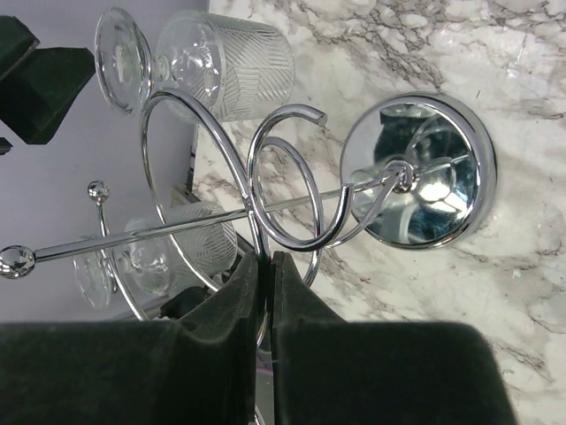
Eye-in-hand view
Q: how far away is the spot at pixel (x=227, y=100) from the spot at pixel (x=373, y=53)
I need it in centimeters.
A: 16.5cm
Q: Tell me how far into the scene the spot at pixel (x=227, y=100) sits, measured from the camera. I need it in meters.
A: 0.256m
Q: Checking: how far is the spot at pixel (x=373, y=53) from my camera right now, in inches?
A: 13.1in
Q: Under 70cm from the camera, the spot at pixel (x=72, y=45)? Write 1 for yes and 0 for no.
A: 1
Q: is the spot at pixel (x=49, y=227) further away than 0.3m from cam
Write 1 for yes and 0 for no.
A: 1
